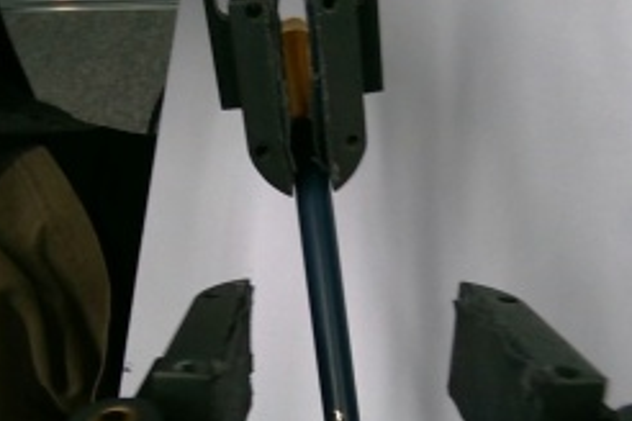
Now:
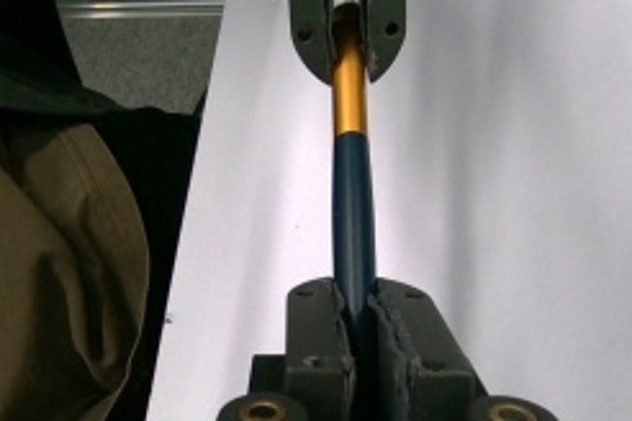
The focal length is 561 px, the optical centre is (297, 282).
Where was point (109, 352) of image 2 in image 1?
[73, 383]
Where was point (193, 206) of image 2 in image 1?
[152, 249]
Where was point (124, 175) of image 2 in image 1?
[82, 200]
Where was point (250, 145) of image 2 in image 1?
[208, 183]
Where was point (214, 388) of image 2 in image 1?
out of view
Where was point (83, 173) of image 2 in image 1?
[39, 199]
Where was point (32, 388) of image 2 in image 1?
out of view
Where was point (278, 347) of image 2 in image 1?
hidden
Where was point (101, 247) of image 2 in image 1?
[61, 276]
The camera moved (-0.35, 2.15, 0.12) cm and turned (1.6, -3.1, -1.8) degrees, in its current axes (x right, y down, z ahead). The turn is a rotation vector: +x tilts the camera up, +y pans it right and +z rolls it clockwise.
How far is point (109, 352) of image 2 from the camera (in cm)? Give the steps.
In image 1: (73, 383)
Lens distortion: small
Corrected for the turn = (73, 383) rotated by (-1.6, 3.1, 1.8) degrees = (103, 391)
Shift in y = 391 - 352 = 39 px
Pixels from centre = 391 - 282 = 109 px
Depth = (focal length × move down - pixels from centre × move ahead) / shift = (561 × 2.15 - 109 × 0.12) / 39 = (1206.15 - 13.08) / 39 = 1193.07 / 39 = 30.6 cm
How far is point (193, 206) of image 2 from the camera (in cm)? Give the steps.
In image 1: (152, 249)
Lens distortion: small
Corrected for the turn = (152, 249) rotated by (-1.6, 3.1, 1.8) degrees = (185, 261)
Shift in y = 261 - 206 = 55 px
Pixels from centre = 261 - 282 = -21 px
Depth = (focal length × move down - pixels from centre × move ahead) / shift = (561 × 2.15 - (-21) × 0.12) / 55 = (1206.15 - (-2.52)) / 55 = 1208.67 / 55 = 22.0 cm
